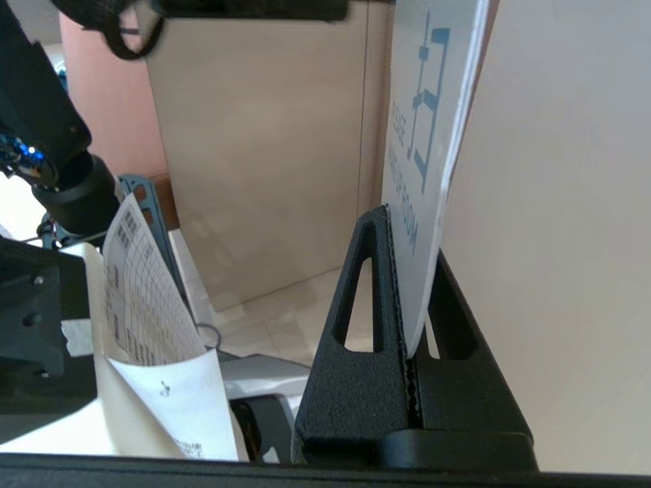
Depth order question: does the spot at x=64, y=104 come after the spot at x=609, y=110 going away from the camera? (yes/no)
Yes

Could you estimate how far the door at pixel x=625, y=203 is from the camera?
Depth: 375 mm.

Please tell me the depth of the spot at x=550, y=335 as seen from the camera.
Close to 546 mm.

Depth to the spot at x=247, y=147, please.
Around 797 mm.

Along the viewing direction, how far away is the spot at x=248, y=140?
The depth is 789 mm.

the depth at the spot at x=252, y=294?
Roughly 1082 mm from the viewpoint.

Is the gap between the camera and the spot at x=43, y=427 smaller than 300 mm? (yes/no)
Yes

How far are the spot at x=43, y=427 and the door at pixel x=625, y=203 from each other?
Somewhere around 451 mm.

